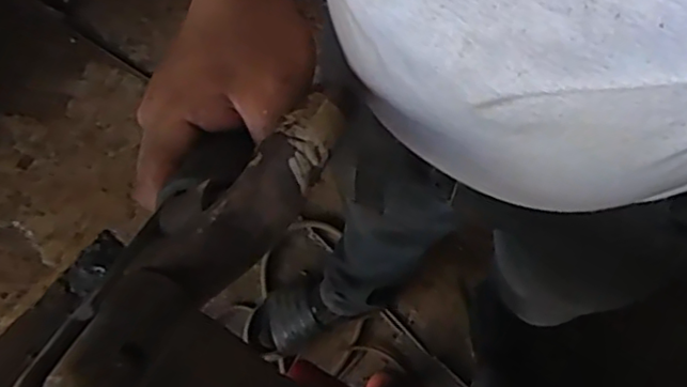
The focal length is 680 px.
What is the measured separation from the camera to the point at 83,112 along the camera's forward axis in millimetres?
1384

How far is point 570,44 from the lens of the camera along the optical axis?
215mm

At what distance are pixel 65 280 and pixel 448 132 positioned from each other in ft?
0.637

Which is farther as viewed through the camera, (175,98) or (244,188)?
(175,98)

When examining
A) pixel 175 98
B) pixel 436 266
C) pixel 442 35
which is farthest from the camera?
pixel 436 266

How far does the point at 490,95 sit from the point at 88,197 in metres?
1.220

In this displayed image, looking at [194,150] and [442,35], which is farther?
[194,150]

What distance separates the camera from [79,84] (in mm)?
1416

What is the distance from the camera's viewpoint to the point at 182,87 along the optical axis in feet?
1.015

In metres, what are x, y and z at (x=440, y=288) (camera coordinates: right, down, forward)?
(0.174, 0.166, 1.187)

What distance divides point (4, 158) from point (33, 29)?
35.6cm

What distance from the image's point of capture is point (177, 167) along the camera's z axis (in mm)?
313

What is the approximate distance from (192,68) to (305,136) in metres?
0.069

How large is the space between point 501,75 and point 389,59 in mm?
56

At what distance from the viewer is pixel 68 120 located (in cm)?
138.3

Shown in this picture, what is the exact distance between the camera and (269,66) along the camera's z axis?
1.018 feet

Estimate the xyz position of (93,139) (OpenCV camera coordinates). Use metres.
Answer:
(-0.476, -0.105, 1.361)

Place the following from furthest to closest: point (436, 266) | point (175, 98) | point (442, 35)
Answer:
point (436, 266) → point (175, 98) → point (442, 35)

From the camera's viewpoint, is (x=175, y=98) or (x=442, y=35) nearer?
(x=442, y=35)

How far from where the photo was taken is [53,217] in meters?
1.319

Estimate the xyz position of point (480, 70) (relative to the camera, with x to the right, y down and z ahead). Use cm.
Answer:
(4.8, -4.3, 23.3)

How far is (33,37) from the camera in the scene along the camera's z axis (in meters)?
1.562

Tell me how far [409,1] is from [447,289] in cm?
98.7
